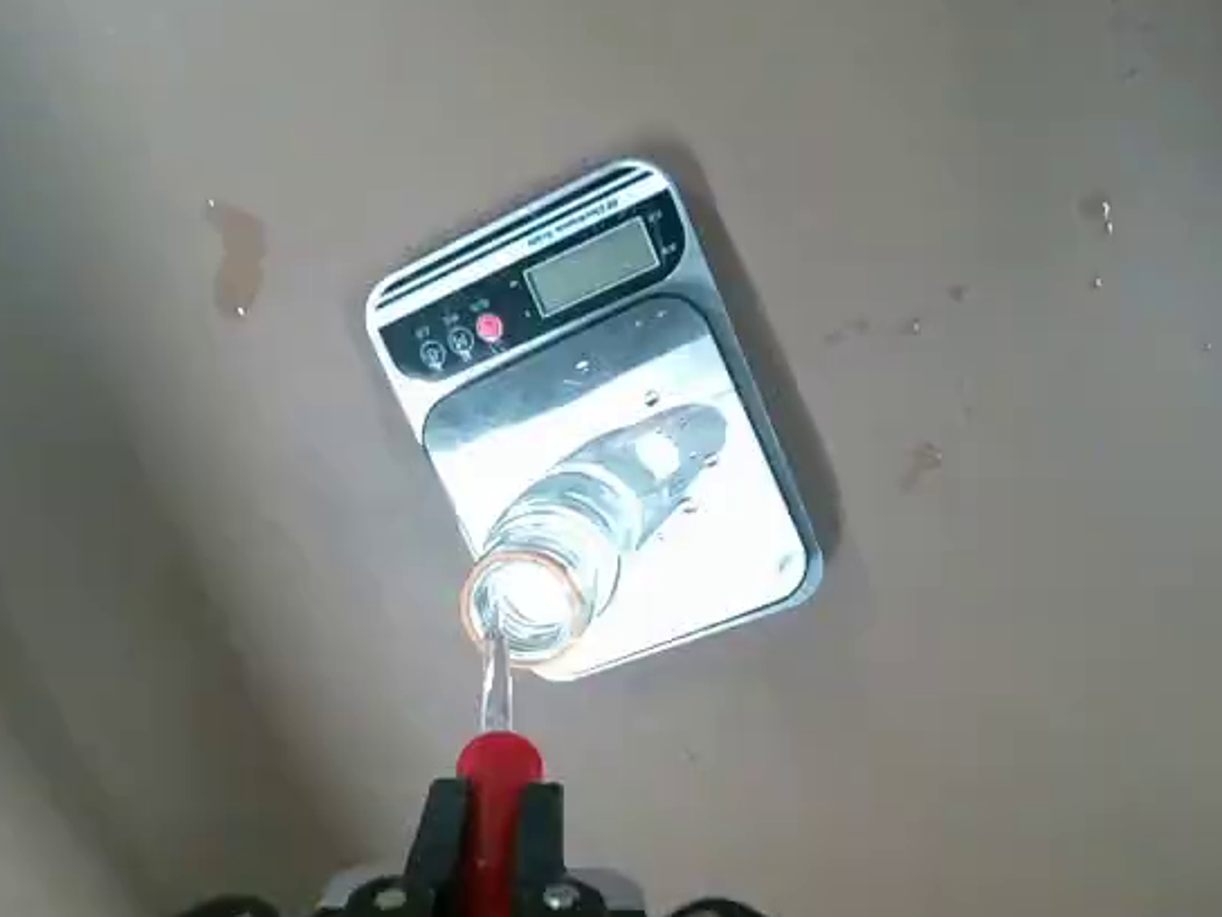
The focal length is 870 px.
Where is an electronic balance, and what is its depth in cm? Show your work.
Pixel: (603, 268)
Endpoints: (446, 491), (747, 366)
Apparent span = √((747 − 446)² + (491 − 366)²) = 326 px
Real span ≈ 14.1 cm
Depth = focal length × real span / apparent span = 870 × 14.1 / 326 = 37.6 cm
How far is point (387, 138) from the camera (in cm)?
38.5
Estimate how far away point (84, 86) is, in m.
0.406
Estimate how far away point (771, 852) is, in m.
0.449
